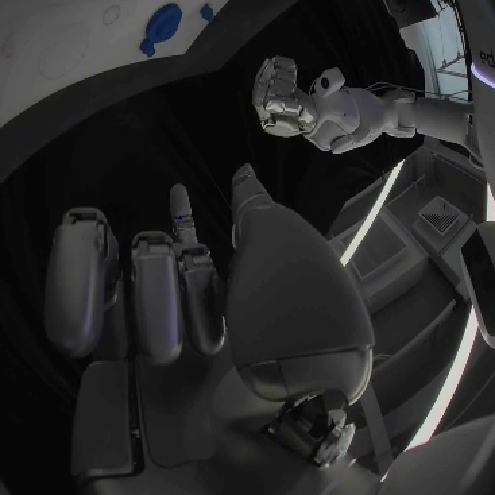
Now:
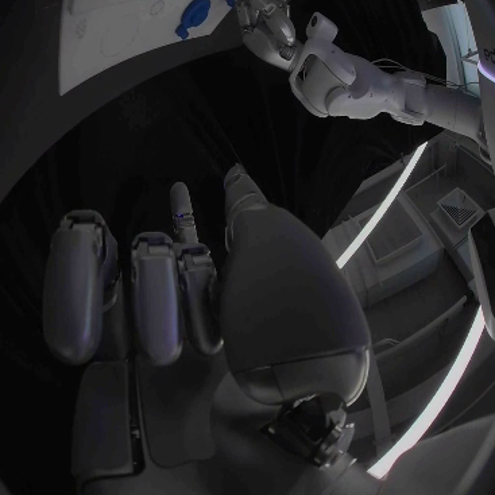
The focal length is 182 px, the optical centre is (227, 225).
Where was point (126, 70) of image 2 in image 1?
[80, 95]
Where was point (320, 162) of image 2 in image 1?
[302, 188]
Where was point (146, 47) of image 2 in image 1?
[102, 67]
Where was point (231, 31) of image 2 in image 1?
[209, 51]
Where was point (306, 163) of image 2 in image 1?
[288, 190]
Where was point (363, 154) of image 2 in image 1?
[345, 175]
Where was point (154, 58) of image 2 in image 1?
[116, 80]
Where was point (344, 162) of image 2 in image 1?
[327, 185]
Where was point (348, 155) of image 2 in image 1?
[330, 178]
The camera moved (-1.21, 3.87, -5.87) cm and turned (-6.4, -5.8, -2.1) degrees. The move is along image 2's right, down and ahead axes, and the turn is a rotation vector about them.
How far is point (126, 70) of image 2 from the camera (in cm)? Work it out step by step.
In image 1: (80, 95)
Lens distortion: too large to triangulate
Estimated depth ≈ 26.0 cm
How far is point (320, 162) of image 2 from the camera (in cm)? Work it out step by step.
In image 1: (302, 188)
Lens distortion: too large to triangulate
Estimated depth ≈ 99.8 cm
